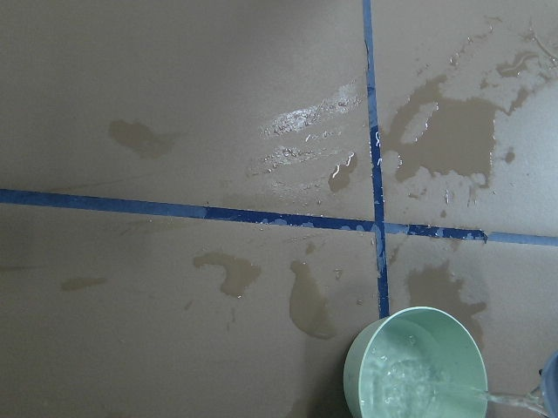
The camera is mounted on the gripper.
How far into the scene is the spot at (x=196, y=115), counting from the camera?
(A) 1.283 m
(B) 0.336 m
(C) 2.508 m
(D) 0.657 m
B
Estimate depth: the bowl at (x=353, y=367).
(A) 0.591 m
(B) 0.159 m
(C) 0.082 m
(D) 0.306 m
D
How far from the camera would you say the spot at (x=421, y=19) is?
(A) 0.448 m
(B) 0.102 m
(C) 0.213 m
A
